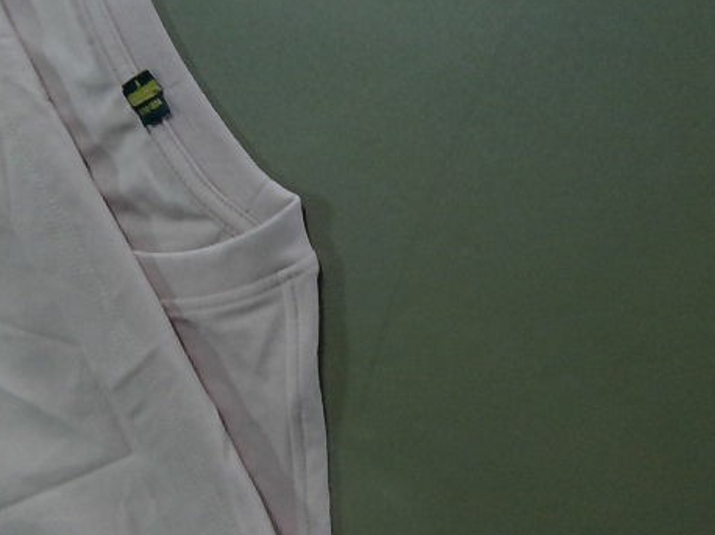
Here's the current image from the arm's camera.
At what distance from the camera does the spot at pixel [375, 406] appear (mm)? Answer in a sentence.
In camera coordinates, the spot at pixel [375, 406] has a depth of 237 mm.
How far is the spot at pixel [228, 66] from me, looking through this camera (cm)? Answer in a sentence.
The camera is separated from the spot at pixel [228, 66] by 23.9 cm.
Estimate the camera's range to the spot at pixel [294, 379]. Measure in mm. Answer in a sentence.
The z-distance from the camera to the spot at pixel [294, 379] is 241 mm.
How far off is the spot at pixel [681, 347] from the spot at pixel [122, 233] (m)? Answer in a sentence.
The direct distance between the spot at pixel [122, 233] and the spot at pixel [681, 347] works out to 0.185 m.
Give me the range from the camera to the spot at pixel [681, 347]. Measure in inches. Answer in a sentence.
Seen from the camera, the spot at pixel [681, 347] lies at a depth of 8.6 in.
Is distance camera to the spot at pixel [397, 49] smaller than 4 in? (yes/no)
no
